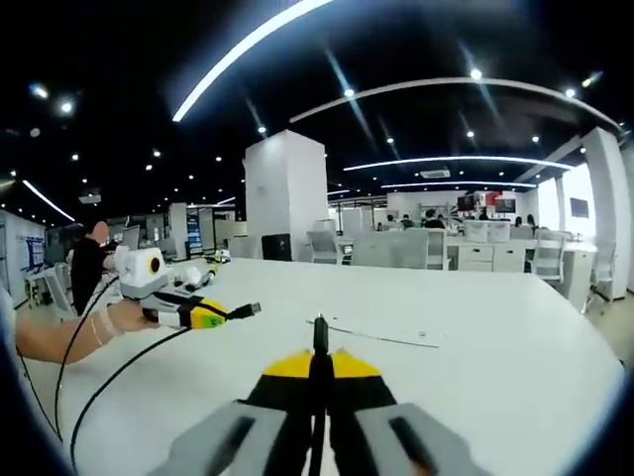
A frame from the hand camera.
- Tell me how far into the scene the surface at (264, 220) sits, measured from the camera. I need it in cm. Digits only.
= 329.0
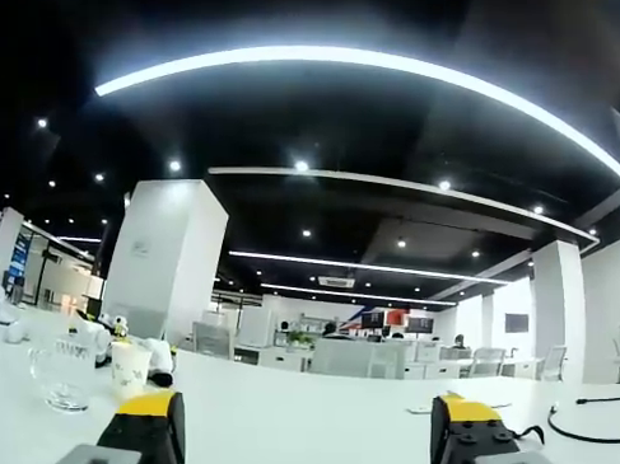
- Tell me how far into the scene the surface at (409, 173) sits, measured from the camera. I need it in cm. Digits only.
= 315.5
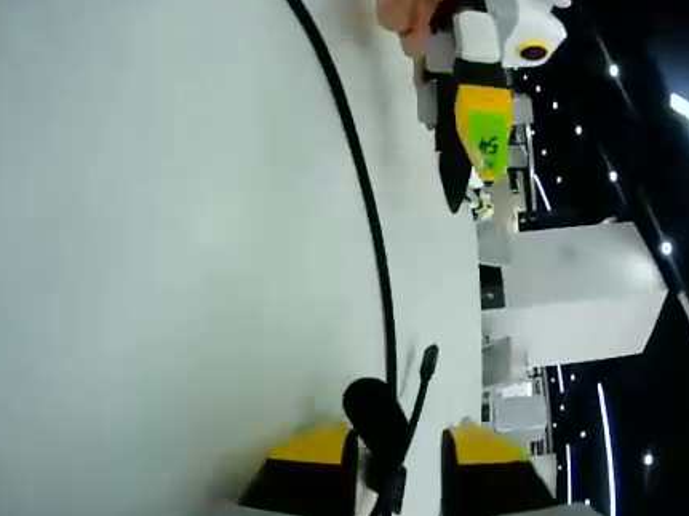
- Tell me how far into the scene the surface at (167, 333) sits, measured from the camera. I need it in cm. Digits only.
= 7.1
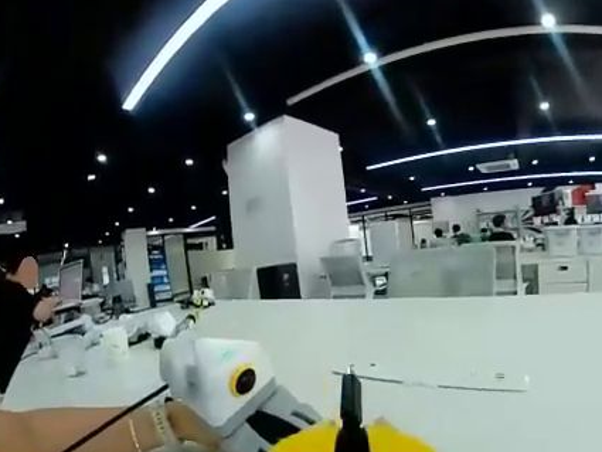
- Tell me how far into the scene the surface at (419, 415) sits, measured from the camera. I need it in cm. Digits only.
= 25.9
